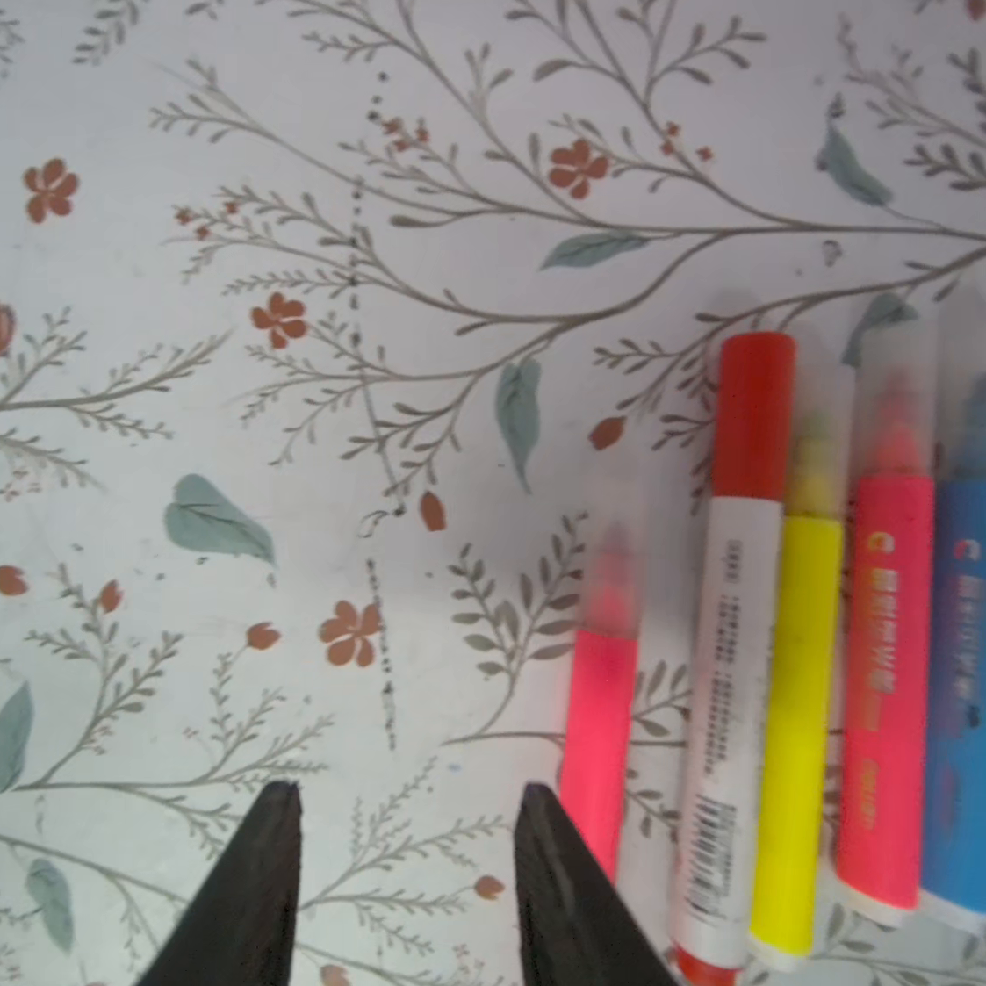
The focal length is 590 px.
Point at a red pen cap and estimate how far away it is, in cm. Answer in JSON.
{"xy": [756, 362], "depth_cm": 14.4}
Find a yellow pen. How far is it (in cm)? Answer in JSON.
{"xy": [809, 581], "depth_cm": 14.1}
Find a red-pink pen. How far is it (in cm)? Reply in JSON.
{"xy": [603, 651], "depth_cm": 14.2}
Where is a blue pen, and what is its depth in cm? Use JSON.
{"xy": [978, 493], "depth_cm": 14.2}
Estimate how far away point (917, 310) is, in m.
0.156
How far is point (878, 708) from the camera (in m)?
0.138
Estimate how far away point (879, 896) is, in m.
0.135
